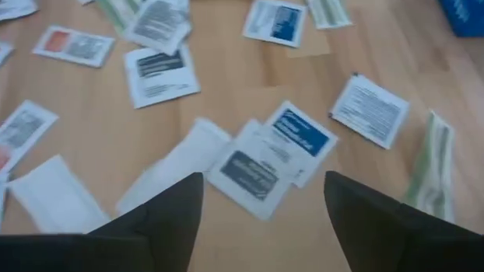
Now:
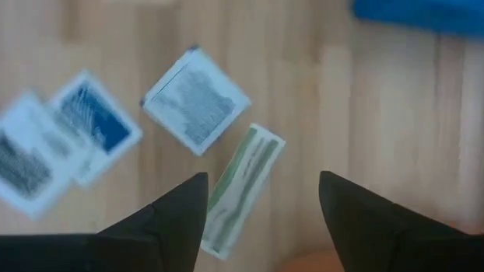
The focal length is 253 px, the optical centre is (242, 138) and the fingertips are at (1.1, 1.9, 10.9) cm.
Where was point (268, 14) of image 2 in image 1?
[395, 46]
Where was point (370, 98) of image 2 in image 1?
out of view
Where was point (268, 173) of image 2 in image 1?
[452, 154]
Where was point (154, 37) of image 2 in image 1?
[326, 72]
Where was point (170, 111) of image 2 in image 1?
[354, 118]
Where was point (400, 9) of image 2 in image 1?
out of view
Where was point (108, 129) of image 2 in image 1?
[312, 137]
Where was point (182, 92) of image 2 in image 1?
[357, 104]
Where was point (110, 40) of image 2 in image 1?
[297, 79]
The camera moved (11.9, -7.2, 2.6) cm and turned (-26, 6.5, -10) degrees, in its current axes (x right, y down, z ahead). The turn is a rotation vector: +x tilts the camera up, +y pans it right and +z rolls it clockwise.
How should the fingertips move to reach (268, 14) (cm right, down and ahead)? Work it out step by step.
In image 1: (395, 46)
Lens distortion: small
Corrected for the turn = (395, 46) rotated by (26, -6.5, 10) degrees = (423, -70)
Parallax in x = 423 − 268 = 155 px
Pixels from centre = 423 − 242 = 181 px
Depth = (focal length × move right − pixels from centre × move ahead) ÷ parallax = (253 × 11.9 − 181 × 2.6) ÷ 155 = (3010.7 − 470.6) ÷ 155 = 2540.1 ÷ 155 = 16.4 cm
Right of the camera = (x − centre x) × depth ÷ focal length = (268 − 242) × 16.4 ÷ 253 = 1.7 cm
Down from the camera = (y − centre y) × depth ÷ focal length = (14 − 138) × 16.4 ÷ 253 = -8.0 cm
Offset = (right, down, depth) − fingertips = (1.7, -8.0, 16.4) − (1.1, 1.9, 10.9) = (0.6, -9.9, 5.5) cm
Would the fingertips close on that exact spot? no
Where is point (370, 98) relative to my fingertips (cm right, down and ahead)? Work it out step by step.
In image 1: out of view, so can't triangulate
Depth by eye ≈ 17.6 cm
Right of the camera = (x − centre x) × depth ÷ focal length = (370 − 242) × 17.6 ÷ 253 = 8.9 cm
Down from the camera = (y − centre y) × depth ÷ focal length = (98 − 138) × 17.6 ÷ 253 = -2.8 cm
Offset = (right, down, depth) − fingertips = (8.9, -2.8, 17.6) − (1.1, 1.9, 10.9) = (7.8, -4.7, 6.7) cm
Would the fingertips close on that exact spot? no
